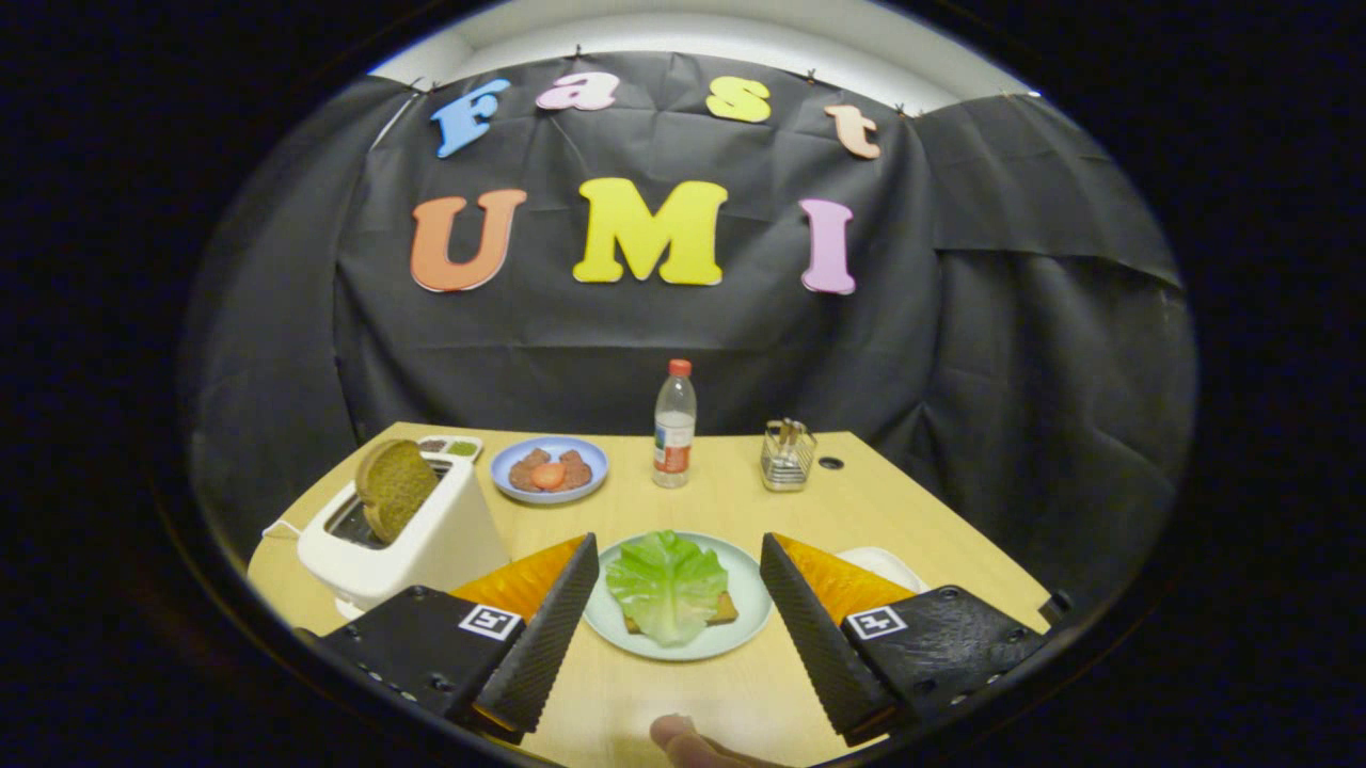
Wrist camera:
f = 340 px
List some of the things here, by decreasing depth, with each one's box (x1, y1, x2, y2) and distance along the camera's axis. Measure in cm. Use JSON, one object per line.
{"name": "yellow letter", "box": [572, 178, 728, 285], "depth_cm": 74.0}
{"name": "orange letter", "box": [411, 189, 526, 292], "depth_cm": 61.3}
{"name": "blue plate", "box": [490, 435, 608, 505], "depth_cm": 56.9}
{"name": "brown meat piece", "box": [555, 450, 592, 492], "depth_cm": 51.1}
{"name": "plastic bottle", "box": [653, 359, 697, 489], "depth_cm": 49.8}
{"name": "tomato slice", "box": [530, 462, 566, 491], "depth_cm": 48.1}
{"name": "white plate", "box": [837, 546, 931, 594], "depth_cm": 34.2}
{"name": "green lettuce leaf", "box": [606, 530, 728, 646], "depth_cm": 30.2}
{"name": "white plate", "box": [584, 531, 773, 661], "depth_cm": 30.1}

